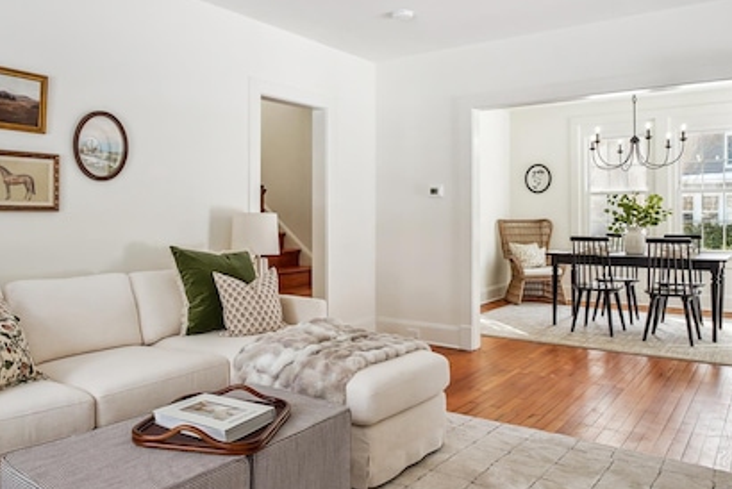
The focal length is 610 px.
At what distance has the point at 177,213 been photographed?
12.8 feet

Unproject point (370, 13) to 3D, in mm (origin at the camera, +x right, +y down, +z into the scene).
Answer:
(23, -1650, 4321)

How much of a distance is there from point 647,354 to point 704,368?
0.48m

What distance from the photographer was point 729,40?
435 centimetres

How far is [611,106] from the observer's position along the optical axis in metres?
8.03

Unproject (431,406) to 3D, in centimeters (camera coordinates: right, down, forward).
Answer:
(30, 76, 297)

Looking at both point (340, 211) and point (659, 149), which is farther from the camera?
point (659, 149)

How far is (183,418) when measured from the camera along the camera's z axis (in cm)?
183

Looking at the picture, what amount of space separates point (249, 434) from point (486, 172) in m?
6.80

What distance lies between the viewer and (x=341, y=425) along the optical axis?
2141 mm

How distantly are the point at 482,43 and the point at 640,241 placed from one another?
8.18 feet

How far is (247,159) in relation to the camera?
174 inches

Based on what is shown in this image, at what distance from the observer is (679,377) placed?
4.69 m

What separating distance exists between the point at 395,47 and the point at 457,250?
1.84 metres

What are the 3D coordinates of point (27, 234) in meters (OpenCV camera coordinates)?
(-1.79, -0.05, 3.06)

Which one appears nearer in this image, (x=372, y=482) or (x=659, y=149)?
(x=372, y=482)

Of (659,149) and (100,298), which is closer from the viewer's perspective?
(100,298)

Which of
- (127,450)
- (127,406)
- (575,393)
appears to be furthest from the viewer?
(575,393)

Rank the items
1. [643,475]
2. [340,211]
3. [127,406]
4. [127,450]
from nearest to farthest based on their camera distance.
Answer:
[127,450], [127,406], [643,475], [340,211]

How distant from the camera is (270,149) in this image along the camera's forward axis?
7.25 meters

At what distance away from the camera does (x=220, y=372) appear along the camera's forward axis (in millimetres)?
2922

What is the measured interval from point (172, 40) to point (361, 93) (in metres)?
2.19

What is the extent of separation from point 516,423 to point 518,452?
1.51ft
